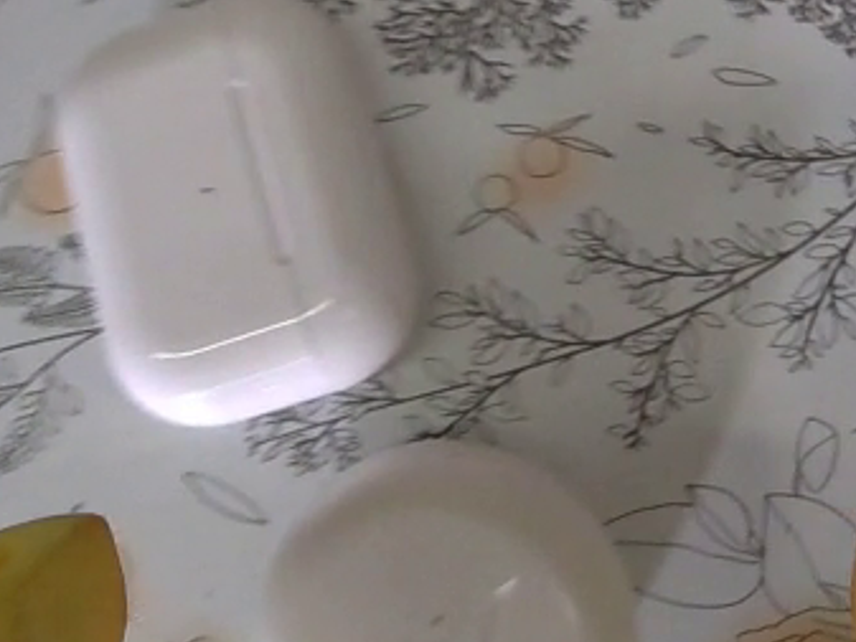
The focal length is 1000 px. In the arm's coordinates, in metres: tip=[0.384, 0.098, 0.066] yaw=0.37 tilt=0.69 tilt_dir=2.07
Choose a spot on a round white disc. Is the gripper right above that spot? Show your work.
Round white disc: pixel (450, 620)
Spot straight below the gripper: (512, 533)
Gap right in the image ~ -0.007 m
Gap up in the image ~ -0.010 m
Image right, in the arm's axes = (cos(yaw), sin(yaw)) = (cos(0.37), sin(0.37)) = (0.932, 0.362)
Image up, in the arm's axes = (-sin(yaw), cos(yaw)) = (-0.362, 0.932)
Move = gap right * image right + gap up * image up = -0.007 * (0.932, 0.362) + (-0.010) * (-0.362, 0.932) = (-0.003, -0.012) m
New position = tip + move = (0.384, 0.098) + (-0.003, -0.012) = (0.381, 0.086) m
Length of the move = sqrt((-0.003)**2 + (-0.012)**2) = 0.012 m
Lined up (within 0.02 m)? 0.012 < 0.02, so yes
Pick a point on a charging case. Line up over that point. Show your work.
Charging case: pixel (234, 211)
Spot straight below the gripper: (512, 533)
Gap right in the image ~ -0.035 m
Gap up in the image ~ 0.042 m
Image right, in the arm's axes = (cos(yaw), sin(yaw)) = (cos(0.37), sin(0.37)) = (0.932, 0.362)
Image up, in the arm's axes = (-sin(yaw), cos(yaw)) = (-0.362, 0.932)
Move = gap right * image right + gap up * image up = -0.035 * (0.932, 0.362) + 0.042 * (-0.362, 0.932) = (-0.048, 0.026) m
New position = tip + move = (0.384, 0.098) + (-0.048, 0.026) = (0.336, 0.124) m
Length of the move = sqrt((-0.048)**2 + 0.026**2) = 0.055 m
Lined up to begin with (within 0.02 m)? 0.055 >= 0.02, so no
